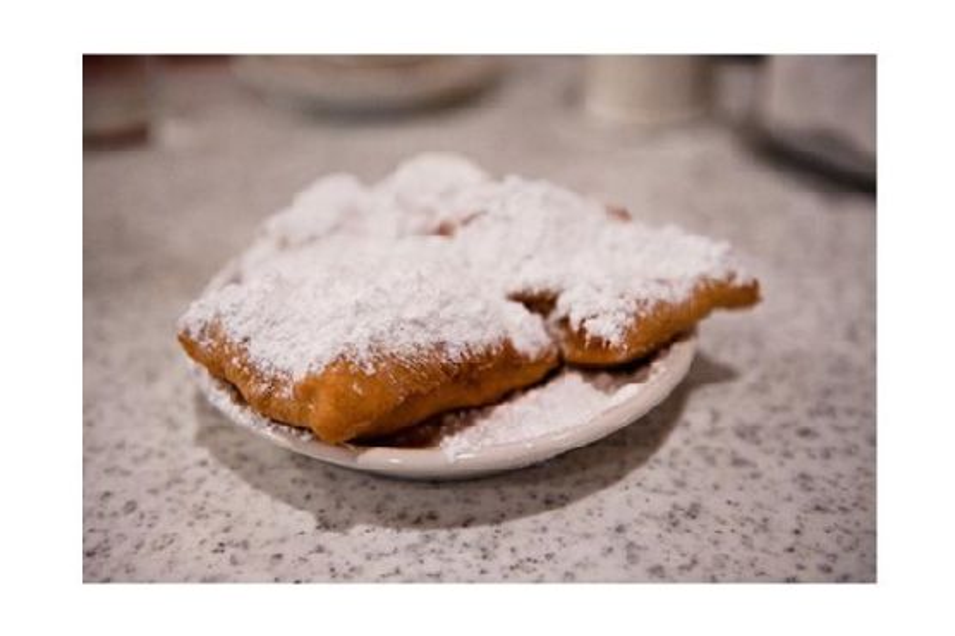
(1) What distance separates the white ceramic plate at (480, 456) from the camera? No need to be exact.
Solution: Maybe 40 cm.
